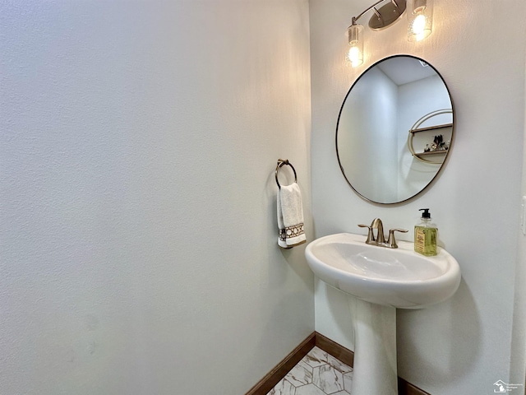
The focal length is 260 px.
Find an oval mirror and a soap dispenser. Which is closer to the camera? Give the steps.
Oval mirror: pixel (394, 129), depth ≈ 118.2 cm
Soap dispenser: pixel (426, 234), depth ≈ 101.0 cm
Compare the depths: 101.0 < 118.2
Closer: soap dispenser
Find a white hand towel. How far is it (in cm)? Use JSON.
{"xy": [290, 216], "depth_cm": 120.5}
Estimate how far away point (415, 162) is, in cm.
112.4
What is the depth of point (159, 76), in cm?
87.6
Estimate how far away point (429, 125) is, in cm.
107.8
